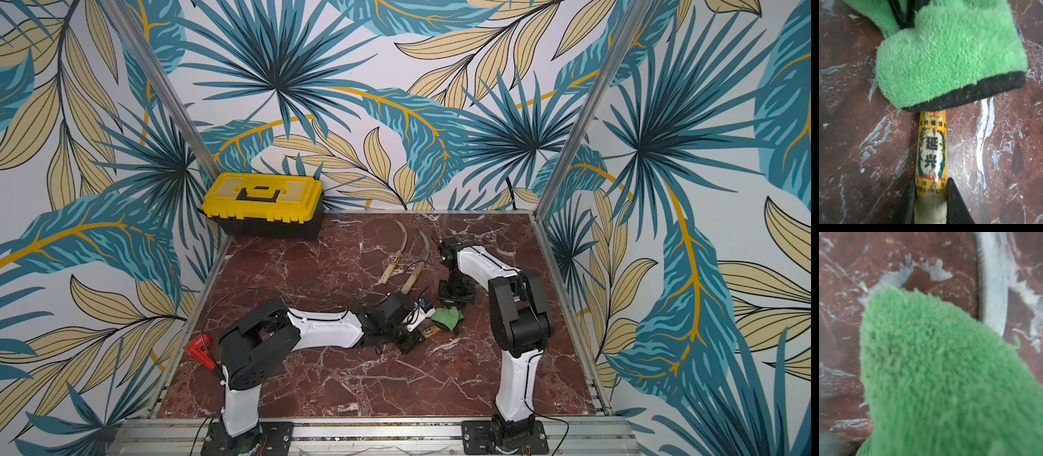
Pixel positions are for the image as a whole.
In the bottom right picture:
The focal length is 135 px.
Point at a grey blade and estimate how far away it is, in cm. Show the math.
Position in the image: (994, 284)
Edge pixels: (978, 277), (1007, 274)
Span in the image = sqrt((1007 - 978)**2 + (277 - 274)**2) = 29 px
Physical span ~ 1.4 cm
Depth = focal length * physical span / span in the image = 135 * 1.4 / 29 = 6.5 cm
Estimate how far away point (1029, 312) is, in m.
0.077
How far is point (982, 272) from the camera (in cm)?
6.6
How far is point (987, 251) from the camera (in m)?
0.062
